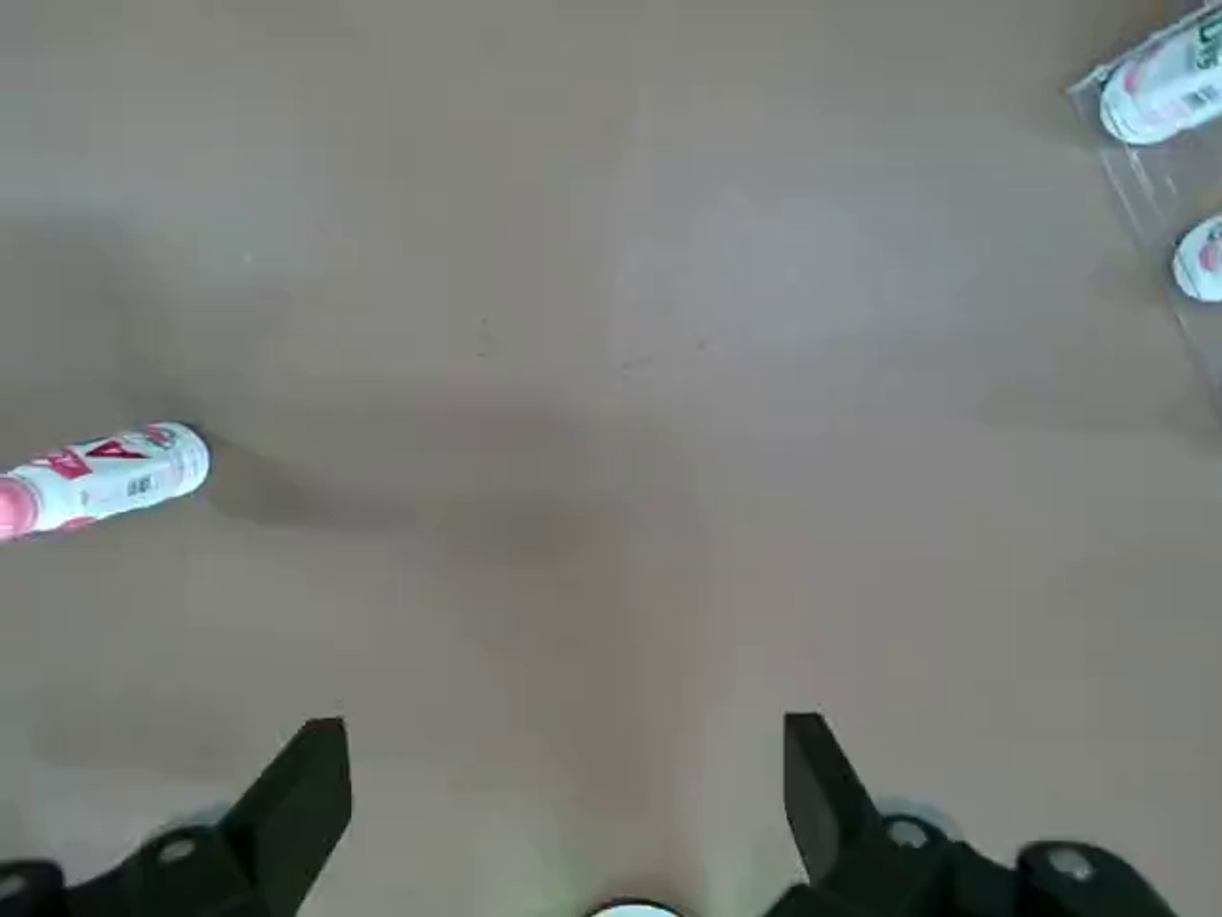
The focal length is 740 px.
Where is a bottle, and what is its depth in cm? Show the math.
Position in the image: (105, 476)
Opposite edges: (89, 441), (111, 516)
Apparent span = sqrt((111 - 89)^2 + (516 - 441)^2) = 78 px
True span: about 5.9 cm
Depth = focal length * true span / apparent span = 740 * 5.9 / 78 = 56.0 cm
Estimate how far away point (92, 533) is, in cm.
68.6
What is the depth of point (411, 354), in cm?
63.9
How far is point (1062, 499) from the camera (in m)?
0.631
